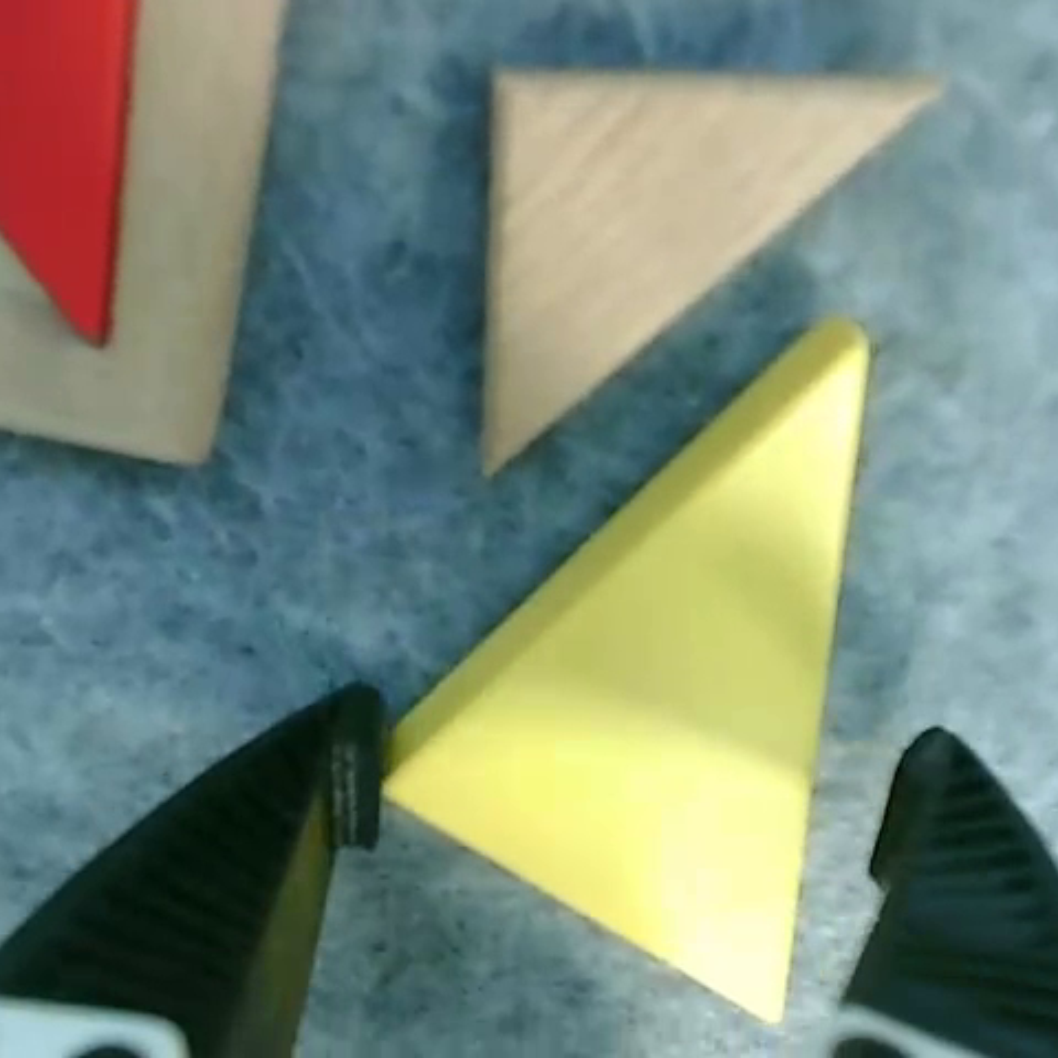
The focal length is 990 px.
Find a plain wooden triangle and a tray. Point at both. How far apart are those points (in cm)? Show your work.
Plain wooden triangle: at (635, 199), depth: about 7.9 cm
Tray: at (186, 287), depth: about 8.3 cm
Difference across the image: about 3.7 cm
Depth difference = 8.3 - 7.9 = 0.4 cm
Straight-line distance = sqrt(difference across the image^2 + depth difference^2) = sqrt(3.7^2 + 0.4^2) = 3.7 cm
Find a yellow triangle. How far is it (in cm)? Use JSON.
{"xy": [679, 706], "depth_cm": 10.4}
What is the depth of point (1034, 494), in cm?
10.3
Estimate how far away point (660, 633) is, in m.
0.099
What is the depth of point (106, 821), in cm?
12.5
